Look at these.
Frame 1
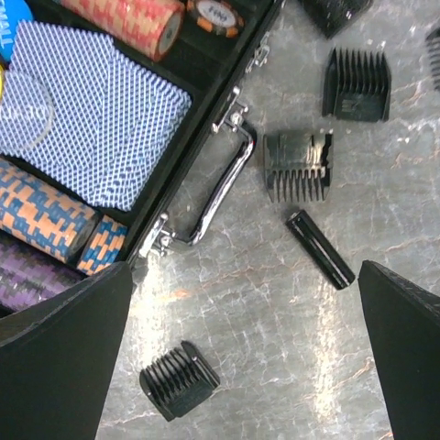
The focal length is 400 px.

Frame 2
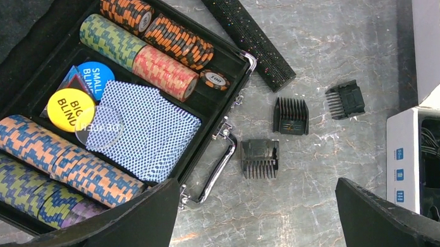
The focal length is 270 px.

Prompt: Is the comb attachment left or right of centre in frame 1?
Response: Right

